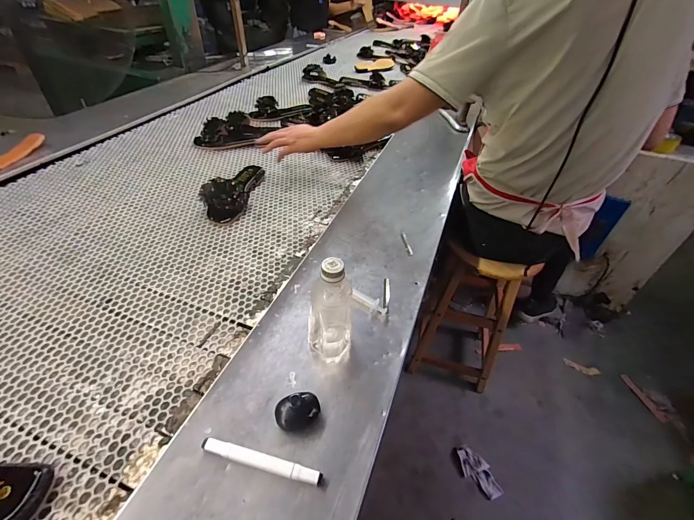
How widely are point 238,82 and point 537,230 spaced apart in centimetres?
149.2

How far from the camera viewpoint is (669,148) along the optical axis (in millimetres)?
1130

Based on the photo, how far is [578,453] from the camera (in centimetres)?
113.5

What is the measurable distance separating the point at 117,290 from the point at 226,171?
0.49 m

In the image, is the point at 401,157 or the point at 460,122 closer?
the point at 401,157

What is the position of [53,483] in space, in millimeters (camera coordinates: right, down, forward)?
(-357, 272, 412)

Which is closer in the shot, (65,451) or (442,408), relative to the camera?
(65,451)

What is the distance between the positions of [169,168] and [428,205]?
763 mm

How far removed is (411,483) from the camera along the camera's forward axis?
3.392ft

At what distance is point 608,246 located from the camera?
4.475 ft

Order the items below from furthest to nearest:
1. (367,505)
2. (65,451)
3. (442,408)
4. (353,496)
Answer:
(442,408), (367,505), (65,451), (353,496)

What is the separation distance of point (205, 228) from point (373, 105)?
1.574 ft

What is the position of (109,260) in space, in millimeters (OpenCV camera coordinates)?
(-497, 1, 705)

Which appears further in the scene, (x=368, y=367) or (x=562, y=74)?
(x=562, y=74)

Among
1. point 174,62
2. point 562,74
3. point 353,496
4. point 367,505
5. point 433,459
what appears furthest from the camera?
point 174,62

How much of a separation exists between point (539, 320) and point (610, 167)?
0.92 m

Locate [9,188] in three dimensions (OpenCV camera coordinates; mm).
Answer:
(-867, -185, 866)

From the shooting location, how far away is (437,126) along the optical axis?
1213mm

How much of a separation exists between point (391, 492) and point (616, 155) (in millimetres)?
1062

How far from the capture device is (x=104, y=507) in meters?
0.40

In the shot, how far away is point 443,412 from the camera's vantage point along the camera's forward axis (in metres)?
1.24

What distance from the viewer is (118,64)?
60.25 inches

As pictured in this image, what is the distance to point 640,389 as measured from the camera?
50.91 inches
